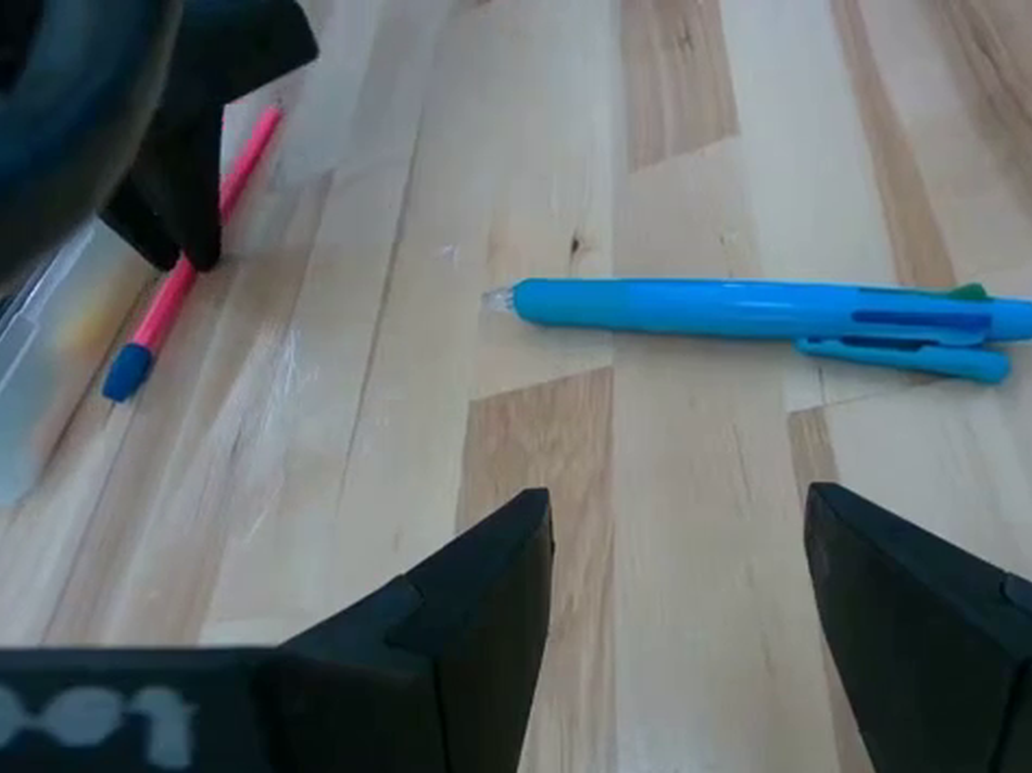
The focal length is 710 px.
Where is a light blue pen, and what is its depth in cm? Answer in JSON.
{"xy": [768, 322], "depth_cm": 16.7}
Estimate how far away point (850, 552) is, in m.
0.09
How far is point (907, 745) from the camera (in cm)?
7.7
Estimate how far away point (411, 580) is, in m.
0.07
